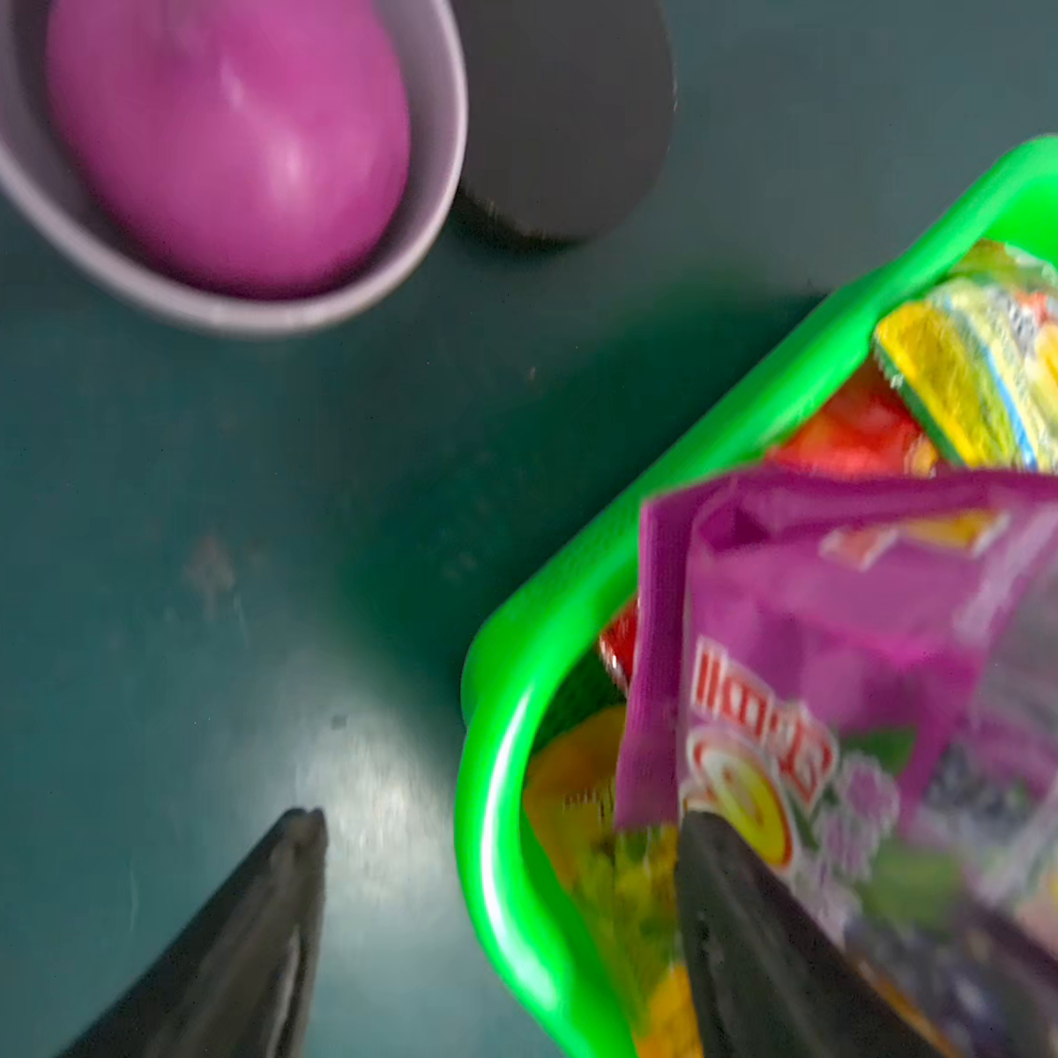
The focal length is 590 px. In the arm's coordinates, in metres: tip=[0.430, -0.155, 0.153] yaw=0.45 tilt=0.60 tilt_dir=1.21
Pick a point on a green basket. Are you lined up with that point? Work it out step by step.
Green basket: pixel (1044, 204)
Where the gripper would land if it went straight down: (338, 634)
Gap right in the image ~ 0.274 m
Gap up in the image ~ 0.158 m
Image right, in the arm's axes = (cos(yaw), sin(yaw)) = (cos(0.45), sin(0.45)) = (0.900, 0.435)
Image up, in the arm's axes = (-sin(yaw), cos(yaw)) = (-0.435, 0.900)
Move = gap right * image right + gap up * image up = 0.274 * (0.900, 0.435) + 0.158 * (-0.435, 0.900) = (0.178, 0.261) m
Target = tip + move = (0.430, -0.155) + (0.178, 0.261) = (0.608, 0.106) m
Distance to move = sqrt(0.178**2 + 0.261**2) = 0.316 m
Lined up (within 0.02 m)? 0.316 >= 0.02, so no
